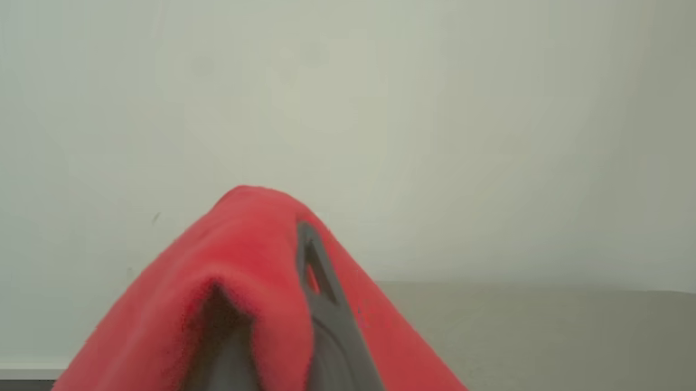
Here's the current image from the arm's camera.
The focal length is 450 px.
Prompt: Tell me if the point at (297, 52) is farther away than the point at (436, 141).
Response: no

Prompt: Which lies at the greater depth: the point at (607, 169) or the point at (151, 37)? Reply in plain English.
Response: Looks like the point at (607, 169).

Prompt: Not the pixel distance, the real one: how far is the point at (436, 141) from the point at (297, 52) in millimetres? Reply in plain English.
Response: Straight line: 241 mm.

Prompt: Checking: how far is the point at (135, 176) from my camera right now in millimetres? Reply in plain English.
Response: It's 576 mm away.

